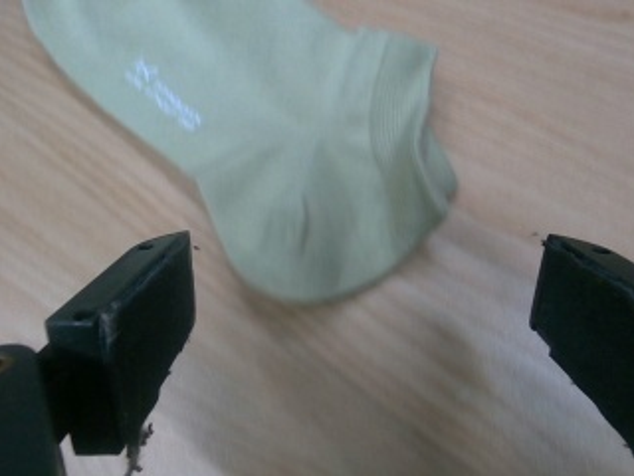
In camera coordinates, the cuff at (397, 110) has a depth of 6.2 in.
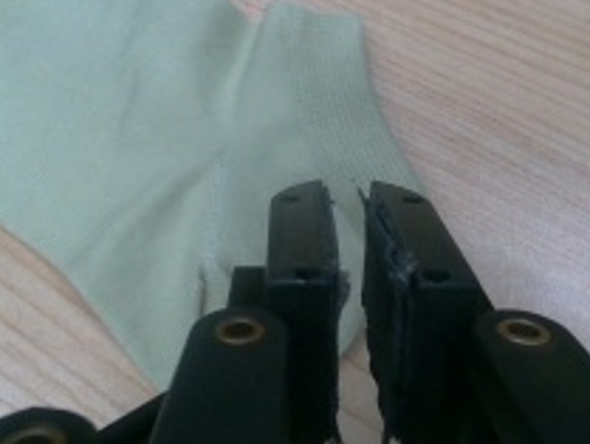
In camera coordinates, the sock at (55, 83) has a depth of 6.1 in.
